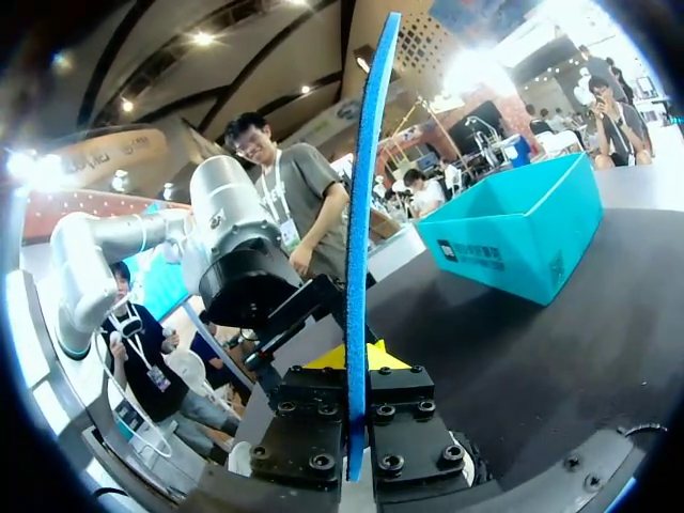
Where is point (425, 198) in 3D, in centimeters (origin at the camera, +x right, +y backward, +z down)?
(77.2, -239.6, -73.3)

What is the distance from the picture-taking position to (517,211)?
525 millimetres

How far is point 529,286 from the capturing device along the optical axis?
25.9 centimetres

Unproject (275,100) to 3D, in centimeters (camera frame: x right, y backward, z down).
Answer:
(-228.0, -472.6, -447.6)

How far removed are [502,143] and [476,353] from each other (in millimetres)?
5044

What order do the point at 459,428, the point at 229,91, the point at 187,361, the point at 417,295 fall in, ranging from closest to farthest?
the point at 459,428, the point at 417,295, the point at 187,361, the point at 229,91

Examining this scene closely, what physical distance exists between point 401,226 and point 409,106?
576.9 centimetres

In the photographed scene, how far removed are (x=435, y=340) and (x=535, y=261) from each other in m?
0.20

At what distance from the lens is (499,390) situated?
18.6 centimetres

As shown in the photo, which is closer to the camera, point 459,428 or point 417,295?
point 459,428

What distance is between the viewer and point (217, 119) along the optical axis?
4.10 meters

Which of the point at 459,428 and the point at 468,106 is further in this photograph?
the point at 468,106

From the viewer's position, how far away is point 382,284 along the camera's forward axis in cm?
76.2

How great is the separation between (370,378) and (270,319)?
0.14m

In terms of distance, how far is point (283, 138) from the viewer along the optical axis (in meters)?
6.20

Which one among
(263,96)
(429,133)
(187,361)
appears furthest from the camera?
(429,133)

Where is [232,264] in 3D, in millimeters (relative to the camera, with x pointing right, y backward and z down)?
(-91, -146, 1)

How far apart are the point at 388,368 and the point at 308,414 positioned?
3.8 cm

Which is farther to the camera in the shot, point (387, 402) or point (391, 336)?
point (391, 336)

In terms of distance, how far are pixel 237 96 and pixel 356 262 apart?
6.44 metres

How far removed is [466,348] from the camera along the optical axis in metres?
0.28

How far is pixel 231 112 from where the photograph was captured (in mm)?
4215

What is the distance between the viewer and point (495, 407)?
6.69 inches
